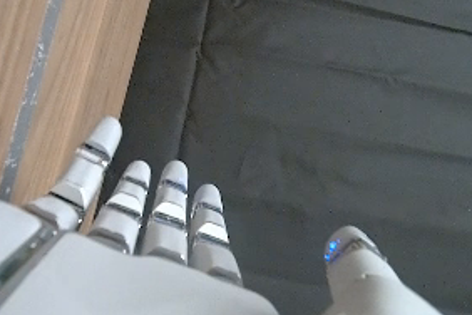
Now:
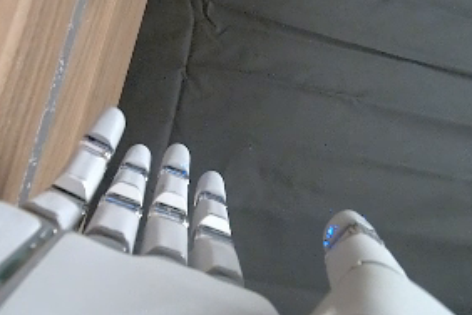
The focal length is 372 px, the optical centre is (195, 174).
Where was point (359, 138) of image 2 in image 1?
[395, 120]
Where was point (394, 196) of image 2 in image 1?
[434, 186]
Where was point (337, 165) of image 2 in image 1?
[369, 151]
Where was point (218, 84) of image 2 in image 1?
[236, 64]
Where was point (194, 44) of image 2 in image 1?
[210, 20]
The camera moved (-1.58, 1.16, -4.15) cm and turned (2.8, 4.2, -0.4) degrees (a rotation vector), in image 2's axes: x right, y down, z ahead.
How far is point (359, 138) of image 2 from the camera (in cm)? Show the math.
Same point in image 1: (395, 120)
Lens distortion: small, but non-square pixels can throw off triangulation
Depth ≈ 60.0 cm
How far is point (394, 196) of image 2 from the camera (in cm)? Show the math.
Same point in image 1: (434, 186)
Lens distortion: small
Corrected for the turn = (434, 186) rotated by (-2.8, -4.2, 0.4) degrees = (398, 205)
Disparity in y = 205 − 196 = 9 px, too small to triangulate
Depth ≈ 59.5 cm
